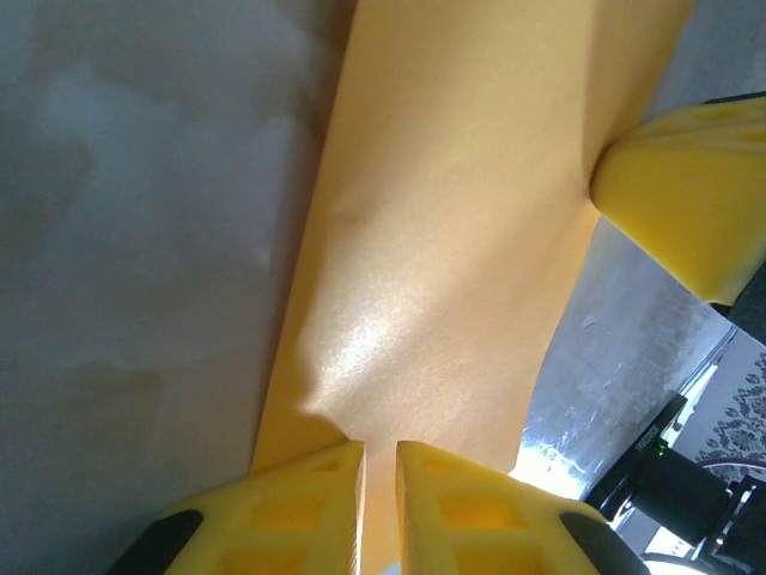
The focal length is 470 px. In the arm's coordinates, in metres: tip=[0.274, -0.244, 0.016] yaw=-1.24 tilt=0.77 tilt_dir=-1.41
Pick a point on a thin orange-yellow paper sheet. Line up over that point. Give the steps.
Thin orange-yellow paper sheet: at (476, 113)
Spot straight below the gripper: (364, 450)
Error right in the image: about 0.024 m
Error up in the image: about 0.063 m
Image right, in the arm's axes = (cos(yaw), sin(yaw)) = (cos(-1.24), sin(-1.24)) = (0.325, -0.946)
Image up, in the arm's axes = (-sin(yaw), cos(yaw)) = (0.946, 0.325)
Move = error right * image right + error up * image up = 0.024 * (0.325, -0.946) + 0.063 * (0.946, 0.325) = (0.067, -0.002) m
Goal = tip + move = (0.274, -0.244) + (0.067, -0.002) = (0.341, -0.246) m
Length of the move = sqrt(0.067^2 + (-0.002)^2) = 0.067 m
Lined up before the move (within 0.02 m)? 0.067 >= 0.02, so no
